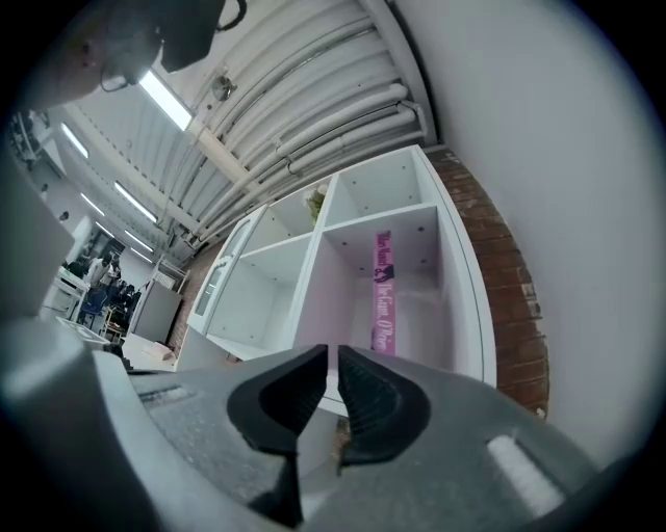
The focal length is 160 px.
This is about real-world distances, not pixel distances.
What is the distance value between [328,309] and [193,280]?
314.6cm

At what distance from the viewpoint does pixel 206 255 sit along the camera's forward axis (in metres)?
2.581

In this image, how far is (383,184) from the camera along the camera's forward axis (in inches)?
22.00

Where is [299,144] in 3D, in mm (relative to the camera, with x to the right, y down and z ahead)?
(-268, -927, 1032)

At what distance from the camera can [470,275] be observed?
0.178m

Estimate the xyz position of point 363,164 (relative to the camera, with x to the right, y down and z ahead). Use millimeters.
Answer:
(109, -364, 511)

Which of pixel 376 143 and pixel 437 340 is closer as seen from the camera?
pixel 437 340

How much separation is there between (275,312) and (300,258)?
327mm

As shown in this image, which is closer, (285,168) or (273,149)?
(285,168)

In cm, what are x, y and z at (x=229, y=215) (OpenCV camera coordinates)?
(-141.6, -66.4, 185.8)

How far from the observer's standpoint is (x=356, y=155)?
1080mm

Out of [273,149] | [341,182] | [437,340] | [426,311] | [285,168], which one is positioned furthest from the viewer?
[273,149]

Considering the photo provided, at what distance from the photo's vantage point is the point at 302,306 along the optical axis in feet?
0.957

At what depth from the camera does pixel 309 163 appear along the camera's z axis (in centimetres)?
116.3

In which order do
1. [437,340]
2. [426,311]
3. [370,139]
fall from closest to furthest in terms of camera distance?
[437,340], [426,311], [370,139]

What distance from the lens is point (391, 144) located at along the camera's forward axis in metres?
0.949

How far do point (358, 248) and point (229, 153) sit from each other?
2173 millimetres

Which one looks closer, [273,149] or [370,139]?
[370,139]

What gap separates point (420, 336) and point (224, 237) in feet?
10.233

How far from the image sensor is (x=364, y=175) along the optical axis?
543 mm

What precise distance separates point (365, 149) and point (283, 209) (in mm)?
832

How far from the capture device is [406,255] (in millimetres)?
407

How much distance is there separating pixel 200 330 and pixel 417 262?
758 mm
